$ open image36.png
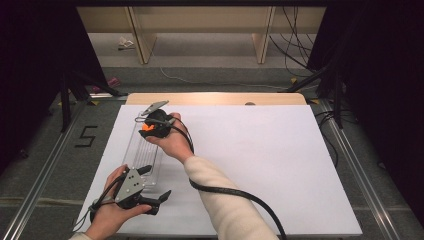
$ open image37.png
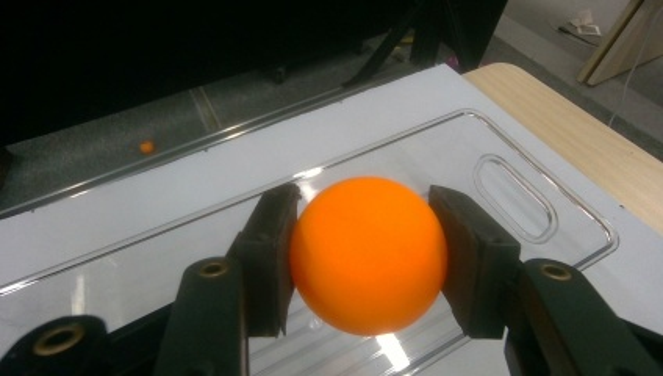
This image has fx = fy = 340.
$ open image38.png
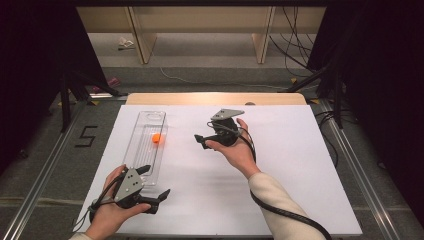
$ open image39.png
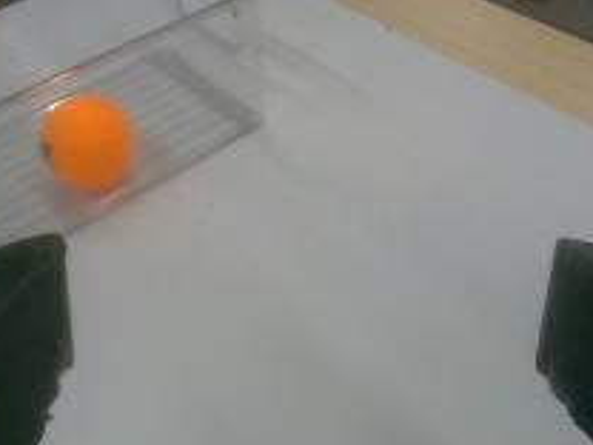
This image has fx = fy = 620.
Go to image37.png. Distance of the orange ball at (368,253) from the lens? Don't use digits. Seven centimetres
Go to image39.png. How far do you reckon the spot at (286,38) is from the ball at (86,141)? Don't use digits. Sixteen centimetres
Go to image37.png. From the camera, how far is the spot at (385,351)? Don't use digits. Nineteen centimetres
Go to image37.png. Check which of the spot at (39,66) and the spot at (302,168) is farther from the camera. The spot at (39,66)
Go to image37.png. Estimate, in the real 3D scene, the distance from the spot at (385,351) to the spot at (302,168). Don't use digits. Fourteen centimetres
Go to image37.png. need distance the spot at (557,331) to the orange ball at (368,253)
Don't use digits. Four centimetres
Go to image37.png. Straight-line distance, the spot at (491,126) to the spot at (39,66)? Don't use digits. One hundred sixteen centimetres
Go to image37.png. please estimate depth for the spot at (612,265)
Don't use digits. Twenty-two centimetres
